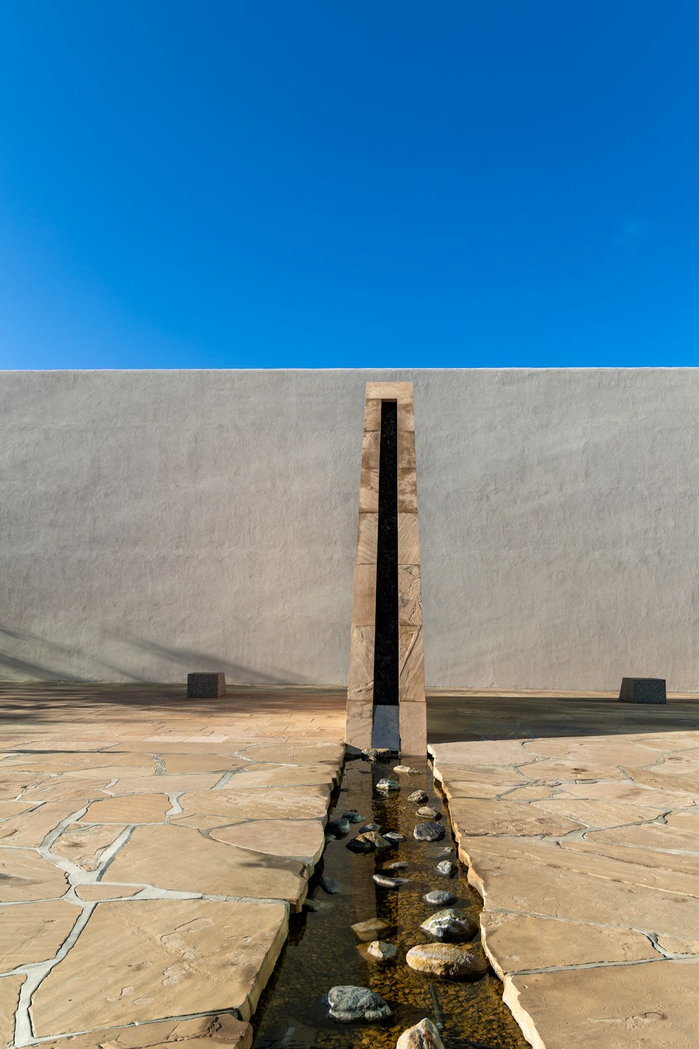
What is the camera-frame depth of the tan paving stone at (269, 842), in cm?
215.8
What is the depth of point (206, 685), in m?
6.656
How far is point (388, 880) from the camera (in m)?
1.888
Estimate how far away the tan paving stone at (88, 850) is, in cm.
206.8
